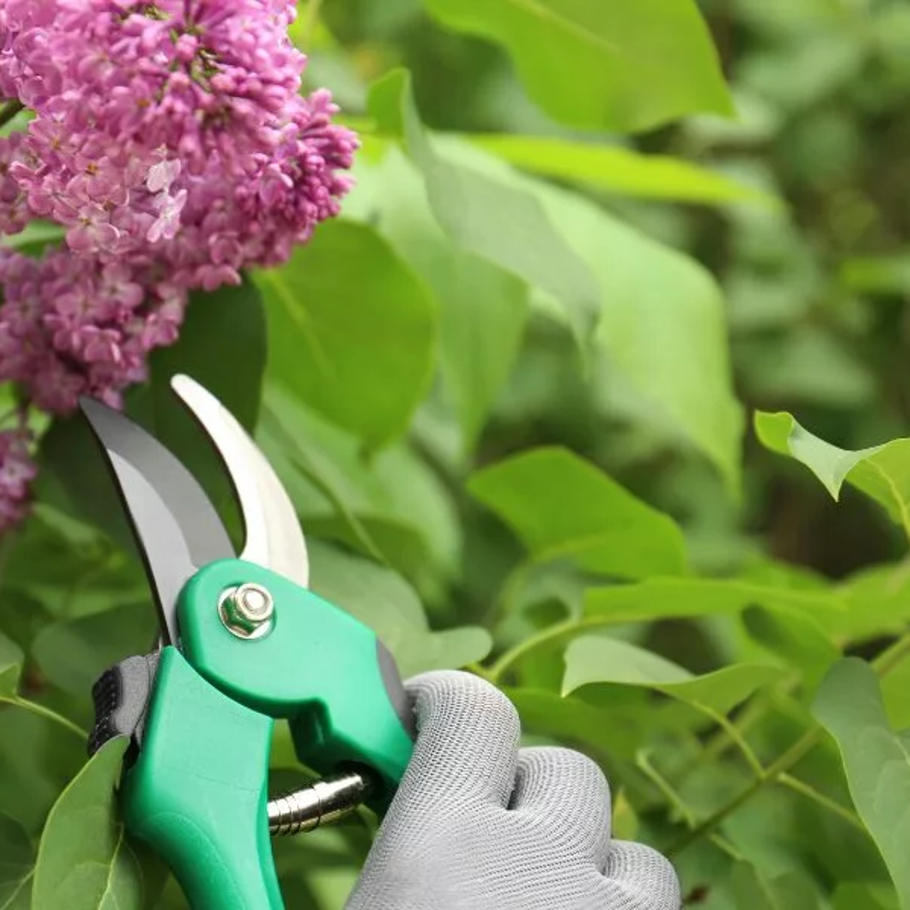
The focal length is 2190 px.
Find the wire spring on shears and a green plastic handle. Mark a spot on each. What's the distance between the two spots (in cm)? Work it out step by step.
Wire spring on shears: at (317, 804), depth ≈ 47.2 cm
Green plastic handle: at (302, 672), depth ≈ 47.8 cm
Offset in the image plane ≈ 2.8 cm
Depth offset = 47.8 − 47.2 = 0.6 cm
Straight-line distance = √(offset in the image plane² + depth offset²) = √(2.8² + 0.6²) = 2.9 cm
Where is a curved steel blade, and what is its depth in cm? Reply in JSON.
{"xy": [160, 508], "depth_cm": 49.5}
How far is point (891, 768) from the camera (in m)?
0.513
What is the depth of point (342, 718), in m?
0.479
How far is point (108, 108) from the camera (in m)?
0.452
